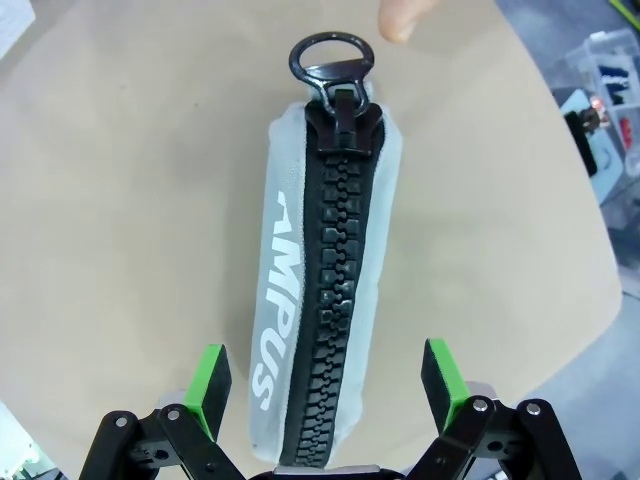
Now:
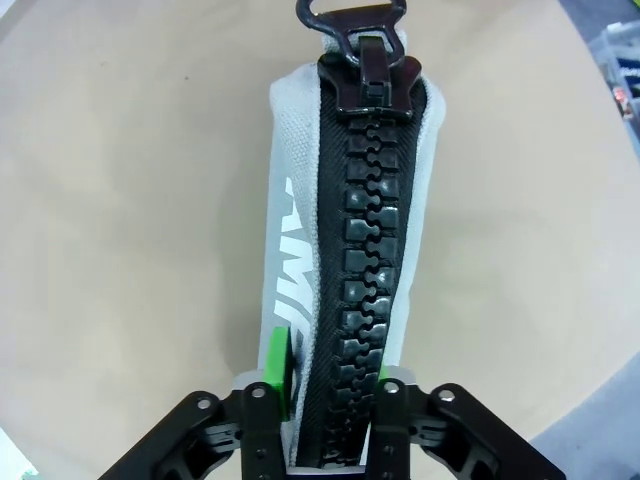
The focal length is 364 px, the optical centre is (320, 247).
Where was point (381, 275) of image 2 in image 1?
[347, 266]
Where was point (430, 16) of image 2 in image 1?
[404, 54]
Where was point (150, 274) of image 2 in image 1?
[165, 266]
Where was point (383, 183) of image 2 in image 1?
[348, 203]
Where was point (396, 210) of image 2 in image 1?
[357, 221]
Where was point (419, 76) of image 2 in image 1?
[380, 119]
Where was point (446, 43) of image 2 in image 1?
[416, 78]
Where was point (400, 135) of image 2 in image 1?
[362, 168]
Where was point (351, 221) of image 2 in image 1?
[326, 229]
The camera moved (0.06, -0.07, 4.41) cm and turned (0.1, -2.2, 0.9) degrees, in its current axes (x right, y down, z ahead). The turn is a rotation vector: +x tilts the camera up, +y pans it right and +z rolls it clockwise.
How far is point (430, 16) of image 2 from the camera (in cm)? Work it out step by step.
Same point in image 1: (404, 54)
Lens distortion: too large to triangulate
Depth by eye ≈ 16.3 cm
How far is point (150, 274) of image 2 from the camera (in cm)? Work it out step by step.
Same point in image 1: (165, 266)
Lens distortion: too large to triangulate
Depth by eye ≈ 19.4 cm
